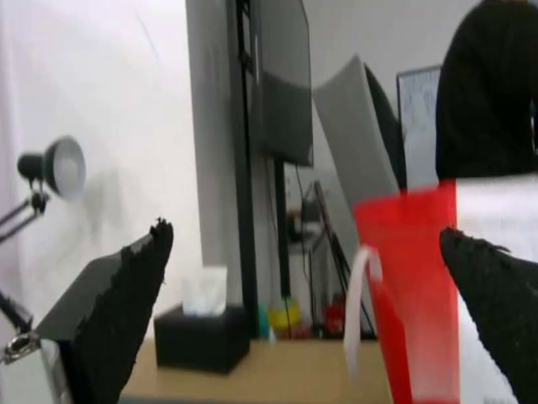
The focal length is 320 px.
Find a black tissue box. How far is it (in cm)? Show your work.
Pixel: (207, 344)
Edges: (155, 339), (249, 339)
Apparent size = 249 - 155 = 94 px
Physical size ~ 22.7 cm
Distance = focal length * physical size / apparent size = 320 * 22.7 / 94 = 77.3 cm
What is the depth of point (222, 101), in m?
1.06
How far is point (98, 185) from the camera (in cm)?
99.9
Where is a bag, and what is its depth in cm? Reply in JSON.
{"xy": [452, 397], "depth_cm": 25.7}
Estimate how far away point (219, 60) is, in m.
1.05
